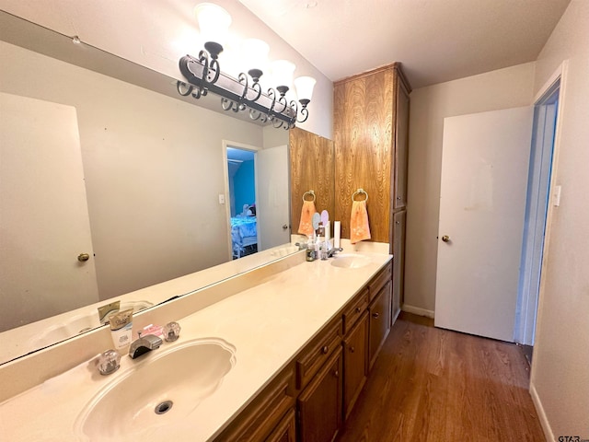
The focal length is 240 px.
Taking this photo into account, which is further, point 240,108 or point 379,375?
point 379,375

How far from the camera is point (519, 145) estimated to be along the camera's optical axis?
2008 millimetres

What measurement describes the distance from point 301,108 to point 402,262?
192 cm

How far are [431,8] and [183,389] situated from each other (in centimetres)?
223

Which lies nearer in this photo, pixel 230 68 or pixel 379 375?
pixel 230 68

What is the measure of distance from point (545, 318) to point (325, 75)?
2363 millimetres

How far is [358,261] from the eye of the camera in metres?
2.09

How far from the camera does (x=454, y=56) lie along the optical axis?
1.93m

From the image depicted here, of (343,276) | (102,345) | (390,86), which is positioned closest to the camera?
(102,345)

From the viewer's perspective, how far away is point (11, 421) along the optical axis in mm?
599

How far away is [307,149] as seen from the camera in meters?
2.06

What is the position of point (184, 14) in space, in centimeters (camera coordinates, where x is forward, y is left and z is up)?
(108, 49, 92)

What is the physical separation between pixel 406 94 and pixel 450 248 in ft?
5.14

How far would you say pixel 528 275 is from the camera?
2.10m

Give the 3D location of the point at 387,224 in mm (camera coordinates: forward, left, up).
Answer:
(2170, -833, -29)

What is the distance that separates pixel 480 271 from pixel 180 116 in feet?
8.73

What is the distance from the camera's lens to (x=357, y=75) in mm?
2172

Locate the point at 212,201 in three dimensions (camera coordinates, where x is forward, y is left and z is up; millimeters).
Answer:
(1265, 428, 103)

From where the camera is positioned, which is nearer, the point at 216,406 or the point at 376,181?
the point at 216,406

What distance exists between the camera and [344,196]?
2367mm

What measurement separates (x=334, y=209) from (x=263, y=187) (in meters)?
1.01

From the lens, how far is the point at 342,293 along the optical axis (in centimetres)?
133

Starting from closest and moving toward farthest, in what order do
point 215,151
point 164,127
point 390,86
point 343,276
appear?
1. point 164,127
2. point 215,151
3. point 343,276
4. point 390,86
